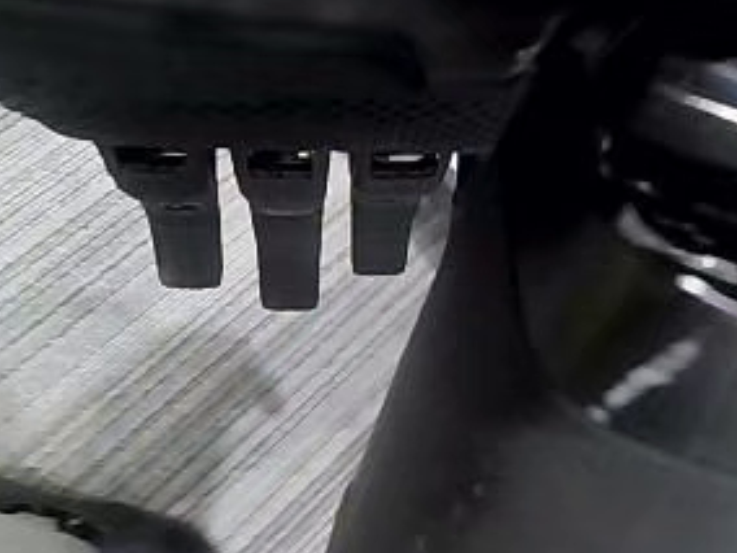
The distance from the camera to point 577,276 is 70 mm.
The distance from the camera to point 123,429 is 616 mm.
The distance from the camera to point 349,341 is 684 mm.
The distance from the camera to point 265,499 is 645 mm.
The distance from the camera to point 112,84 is 72 mm.
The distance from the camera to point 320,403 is 669 mm.
